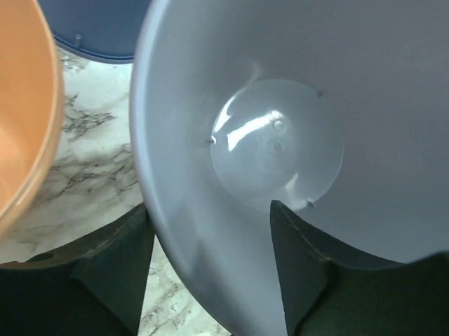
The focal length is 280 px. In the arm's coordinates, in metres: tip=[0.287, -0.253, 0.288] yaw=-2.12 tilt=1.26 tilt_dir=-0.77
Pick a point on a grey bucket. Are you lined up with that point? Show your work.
Grey bucket: pixel (309, 105)
Going straight down, the gripper lands at: (206, 208)
Gap right in the image ≈ 0.071 m
Gap up in the image ≈ 0.080 m
Image right, in the arm's axes = (cos(yaw), sin(yaw)) = (cos(-2.12), sin(-2.12)) = (-0.522, -0.853)
Image up, in the arm's axes = (-sin(yaw), cos(yaw)) = (0.853, -0.522)
Move = gap right × image right + gap up × image up = 0.071 × (-0.522, -0.853) + 0.080 × (0.853, -0.522) = (0.031, -0.102) m
Target = tip + move = (0.287, -0.253) + (0.031, -0.102) = (0.318, -0.355) m
Length of the move = √(0.031² + (-0.102)²) = 0.107 m
Lined up (within 0.02 m)? 0.107 ≥ 0.02, so no
